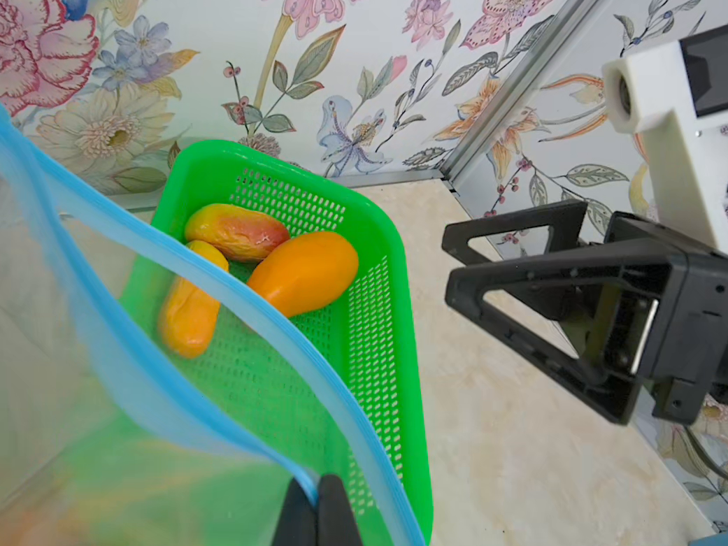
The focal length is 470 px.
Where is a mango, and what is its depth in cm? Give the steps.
Pixel: (238, 229)
Edge pixels: (230, 259), (243, 208)
Size in pixels = √((243 − 230)² + (259 − 208)²) = 53 px
Actual size ≈ 5.3 cm
Depth = focal length × actual size ÷ size in pixels = 470 × 5.3 ÷ 53 = 47.0 cm
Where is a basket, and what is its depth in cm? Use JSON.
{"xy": [359, 331], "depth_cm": 50.7}
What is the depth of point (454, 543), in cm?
45.5
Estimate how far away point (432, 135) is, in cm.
84.2
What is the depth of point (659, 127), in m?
0.194
